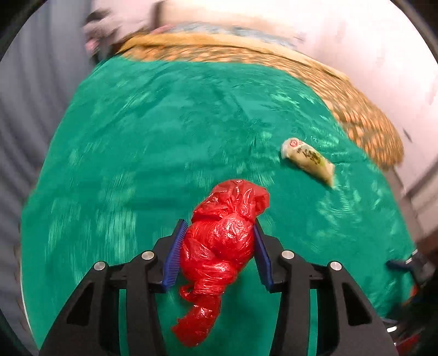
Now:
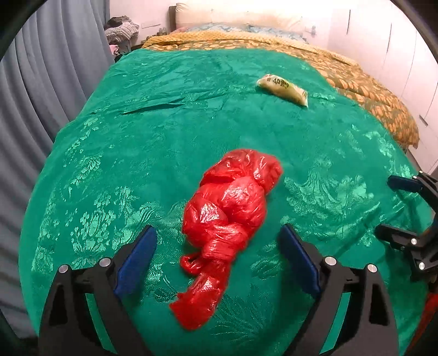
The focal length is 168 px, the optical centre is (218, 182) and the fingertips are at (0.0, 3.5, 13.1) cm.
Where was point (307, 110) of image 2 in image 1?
[331, 191]
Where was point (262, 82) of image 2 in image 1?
[291, 153]
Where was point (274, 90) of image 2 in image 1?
[302, 164]
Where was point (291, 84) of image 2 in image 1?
[322, 158]
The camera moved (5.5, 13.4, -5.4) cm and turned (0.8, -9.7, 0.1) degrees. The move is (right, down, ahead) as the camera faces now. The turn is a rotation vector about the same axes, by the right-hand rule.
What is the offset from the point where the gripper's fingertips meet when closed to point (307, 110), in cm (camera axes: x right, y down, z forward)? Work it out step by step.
Same point in image 1: (331, 191)
Lens distortion: too large to triangulate
Estimated depth: about 22.6 cm
Right of the camera: about 14.3 cm
Down from the camera: about -11.7 cm
From the fingertips = (right, down, depth) - fingertips = (14.3, -11.7, 22.6) - (0.0, 3.5, 13.1) = (14.3, -15.2, 9.5) cm
Between the fingers? no
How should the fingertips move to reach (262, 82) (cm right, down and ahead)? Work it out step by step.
Same point in image 1: (291, 153)
Lens distortion: too large to triangulate
Estimated depth: about 24.0 cm
Right of the camera: about 7.5 cm
Down from the camera: about -17.0 cm
From the fingertips = (right, down, depth) - fingertips = (7.5, -17.0, 24.0) - (0.0, 3.5, 13.1) = (7.5, -20.5, 10.9) cm
Between the fingers? no
